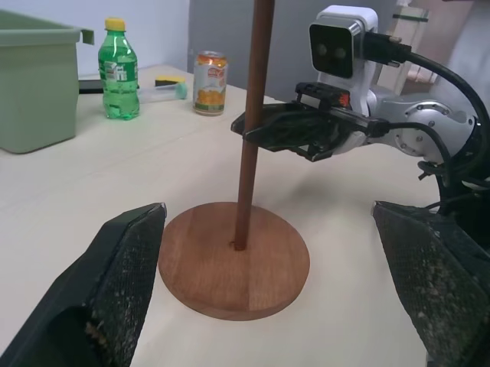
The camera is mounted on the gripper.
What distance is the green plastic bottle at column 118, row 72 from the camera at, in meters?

Somewhere near 0.474 m.

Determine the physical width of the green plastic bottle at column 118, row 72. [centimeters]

I'd estimate 5.8 cm.

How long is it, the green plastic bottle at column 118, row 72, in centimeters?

Somewhere around 15.2 cm.

